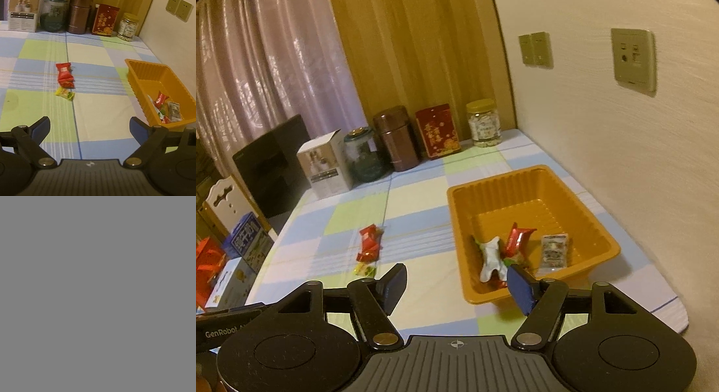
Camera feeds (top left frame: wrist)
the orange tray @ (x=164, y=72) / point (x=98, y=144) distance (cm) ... 40.2
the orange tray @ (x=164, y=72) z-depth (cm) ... 54.8
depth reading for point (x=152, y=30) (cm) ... 74.7
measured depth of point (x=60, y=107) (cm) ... 36.5
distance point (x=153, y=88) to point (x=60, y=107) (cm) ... 34.6
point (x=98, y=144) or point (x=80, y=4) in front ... point (x=98, y=144)
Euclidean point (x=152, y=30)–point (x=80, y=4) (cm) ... 42.9
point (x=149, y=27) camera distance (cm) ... 77.2
